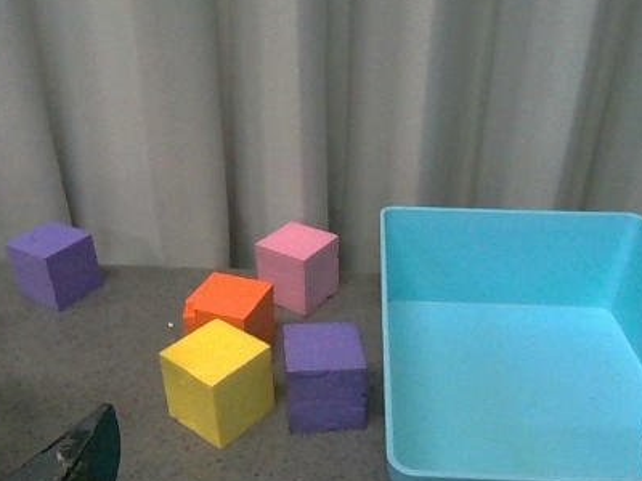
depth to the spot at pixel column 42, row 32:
629 millimetres
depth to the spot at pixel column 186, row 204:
679 millimetres
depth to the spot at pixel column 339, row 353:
462 millimetres
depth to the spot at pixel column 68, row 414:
497 millimetres
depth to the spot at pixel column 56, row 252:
619 millimetres
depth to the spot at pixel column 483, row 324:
603 millimetres
